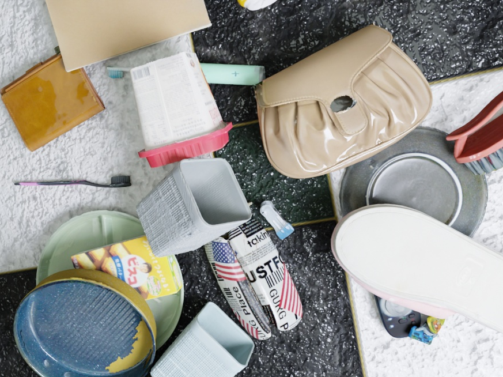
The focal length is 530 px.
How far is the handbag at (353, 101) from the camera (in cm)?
64.7
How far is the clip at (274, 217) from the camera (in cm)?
72.3
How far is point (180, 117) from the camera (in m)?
0.620
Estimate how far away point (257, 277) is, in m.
0.692
